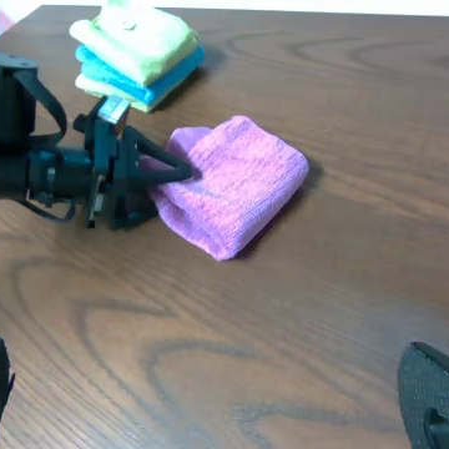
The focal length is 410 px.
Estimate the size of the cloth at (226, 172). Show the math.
Real size ≈ 14.5 cm
Opposite edges: (184, 238), (258, 126)
Size in pixels = sqrt((258 - 184)^2 + (238 - 126)^2) = 134 px
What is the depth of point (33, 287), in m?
0.44
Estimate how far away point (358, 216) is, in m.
0.39
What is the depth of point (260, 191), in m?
0.39
